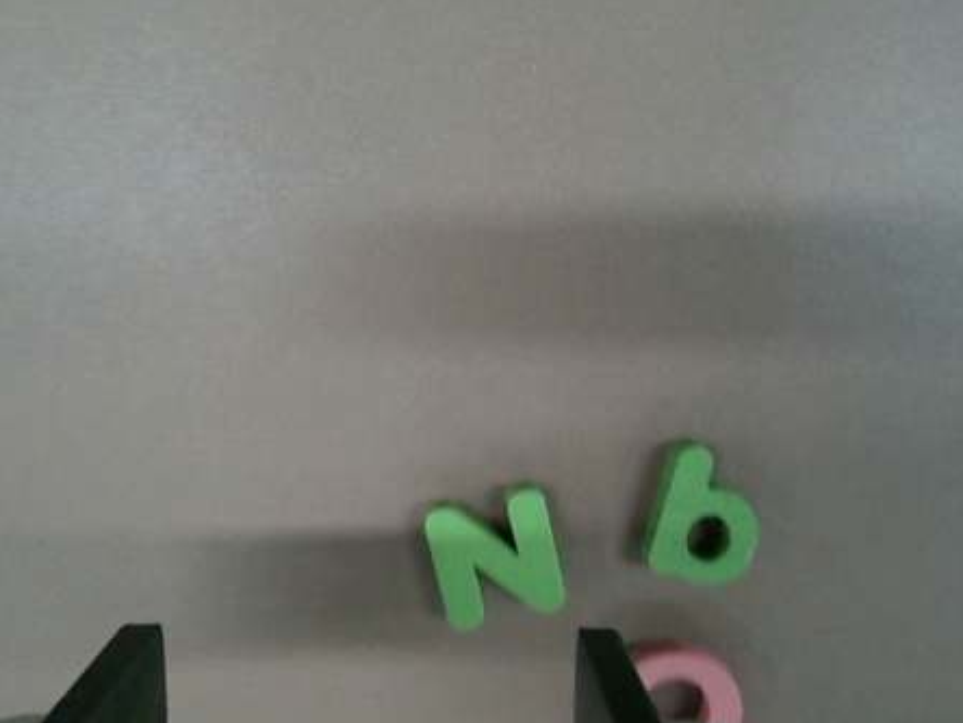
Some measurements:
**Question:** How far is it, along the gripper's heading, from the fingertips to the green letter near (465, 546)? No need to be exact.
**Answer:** Approx. 4 cm.

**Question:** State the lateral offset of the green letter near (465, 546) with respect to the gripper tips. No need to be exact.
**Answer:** Right 2 cm.

